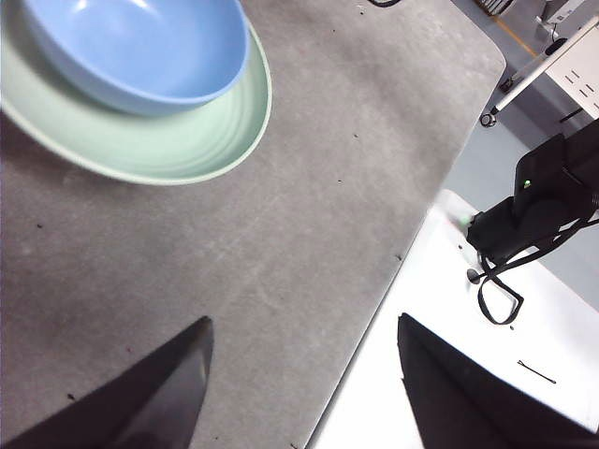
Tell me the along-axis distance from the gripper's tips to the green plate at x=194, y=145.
26.1cm
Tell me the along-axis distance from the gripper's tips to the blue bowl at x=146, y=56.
26.9cm
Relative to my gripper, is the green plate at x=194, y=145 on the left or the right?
left
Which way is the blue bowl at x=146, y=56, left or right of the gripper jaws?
left
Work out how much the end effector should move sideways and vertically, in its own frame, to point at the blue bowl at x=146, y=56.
13.1cm to the left, 7.8cm up
